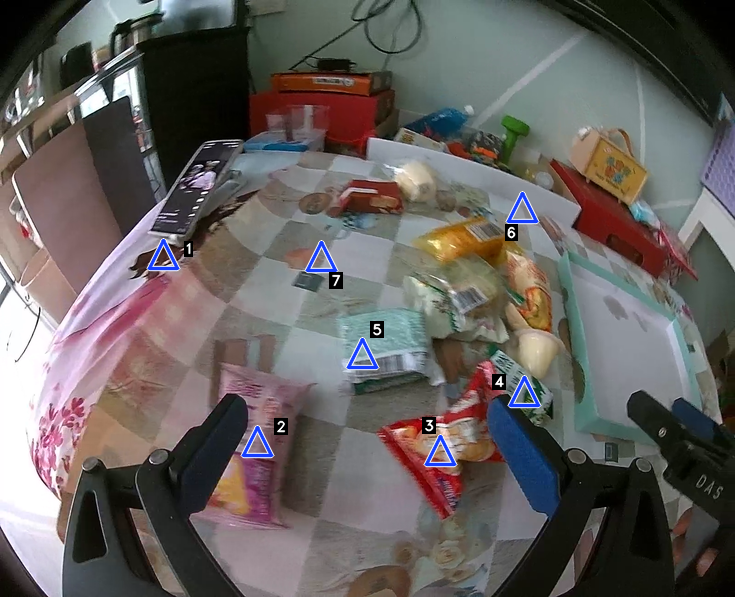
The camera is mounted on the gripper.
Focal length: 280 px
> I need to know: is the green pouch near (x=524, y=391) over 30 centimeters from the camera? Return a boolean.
False
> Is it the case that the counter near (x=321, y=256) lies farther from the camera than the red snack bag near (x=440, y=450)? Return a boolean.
True
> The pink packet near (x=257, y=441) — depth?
13.6 centimeters.
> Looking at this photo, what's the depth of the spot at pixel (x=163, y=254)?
25.9 centimeters.
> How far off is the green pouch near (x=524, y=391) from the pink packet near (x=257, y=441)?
18.0 centimeters.
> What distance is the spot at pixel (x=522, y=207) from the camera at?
37.9 centimeters.
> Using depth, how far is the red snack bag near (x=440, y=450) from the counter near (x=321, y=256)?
20.3 centimeters.
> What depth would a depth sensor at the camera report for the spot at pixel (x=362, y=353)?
18.3 centimeters.
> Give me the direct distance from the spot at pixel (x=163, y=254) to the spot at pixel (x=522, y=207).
50.9 centimeters.
